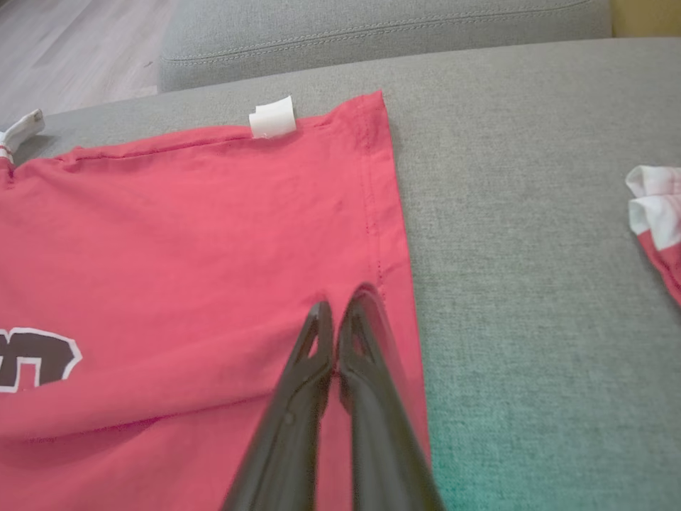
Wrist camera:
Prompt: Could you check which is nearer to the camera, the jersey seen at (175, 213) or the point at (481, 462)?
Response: The point at (481, 462), I think.

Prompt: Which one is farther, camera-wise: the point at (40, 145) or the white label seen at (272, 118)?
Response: The point at (40, 145) is further.

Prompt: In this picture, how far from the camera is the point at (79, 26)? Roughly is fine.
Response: Roughly 1486 mm from the viewpoint.

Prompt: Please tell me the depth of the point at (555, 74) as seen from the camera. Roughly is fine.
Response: About 234 mm from the camera.

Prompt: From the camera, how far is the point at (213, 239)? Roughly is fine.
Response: Close to 170 mm.

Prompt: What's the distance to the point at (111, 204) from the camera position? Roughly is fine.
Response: About 190 mm from the camera.

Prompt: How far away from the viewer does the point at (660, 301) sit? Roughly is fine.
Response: Around 134 mm.

